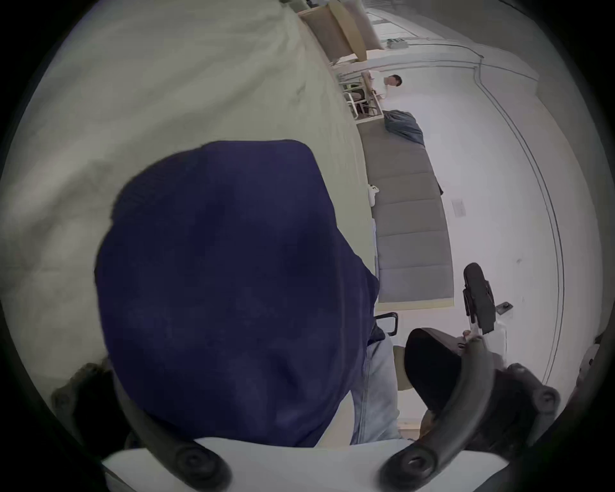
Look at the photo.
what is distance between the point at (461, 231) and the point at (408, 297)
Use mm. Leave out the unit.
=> 1633
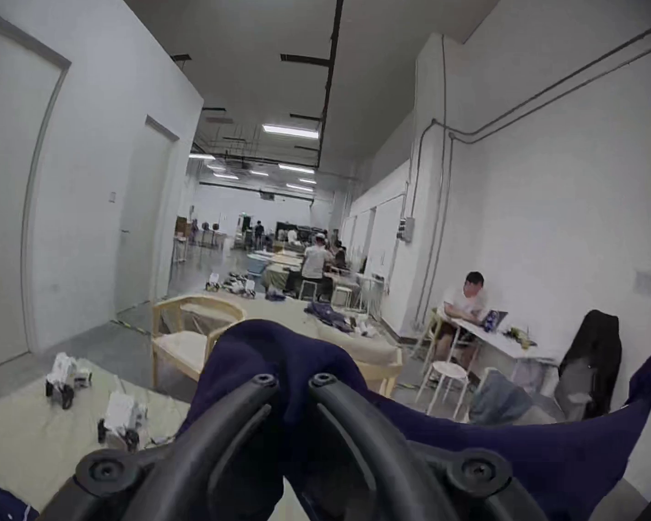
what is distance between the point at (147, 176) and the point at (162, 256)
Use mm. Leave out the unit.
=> 1162
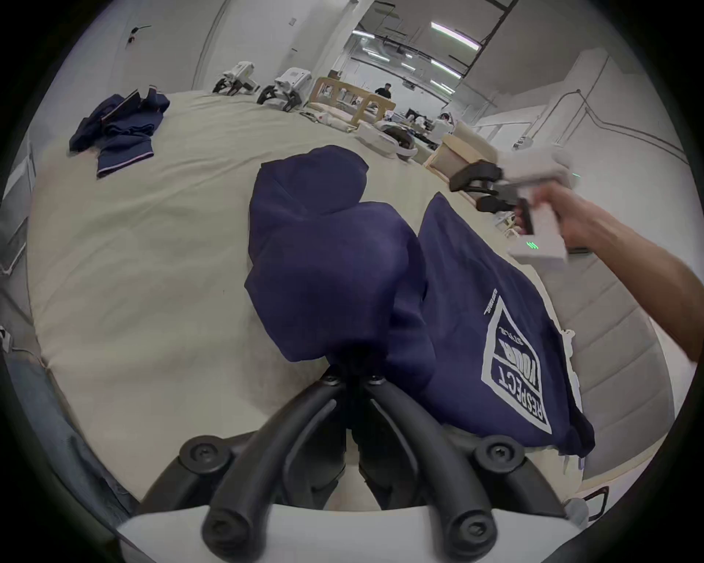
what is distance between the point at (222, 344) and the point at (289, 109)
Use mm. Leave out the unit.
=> 788
